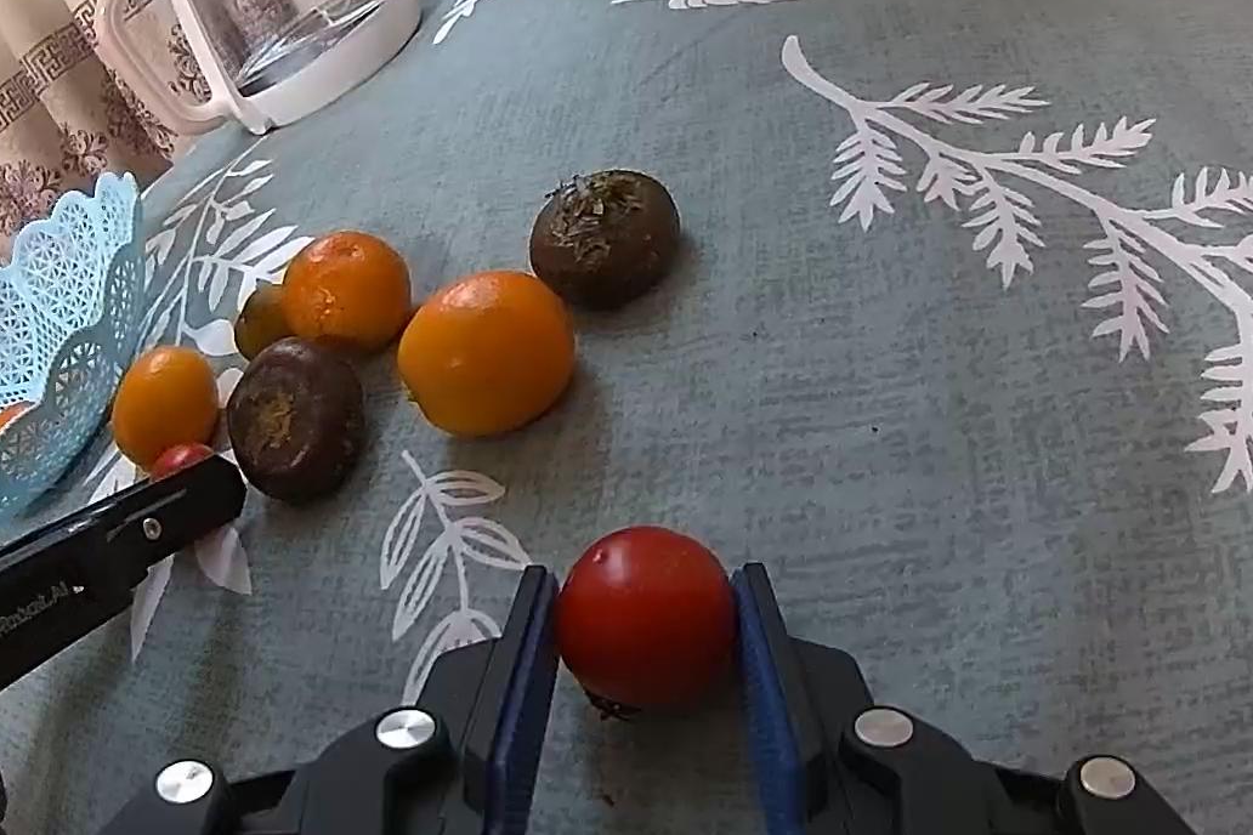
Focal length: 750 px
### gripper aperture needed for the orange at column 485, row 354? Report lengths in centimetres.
My estimate is 4.1 cm.

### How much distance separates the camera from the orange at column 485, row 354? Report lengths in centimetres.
The camera is 16.1 cm from the orange at column 485, row 354.

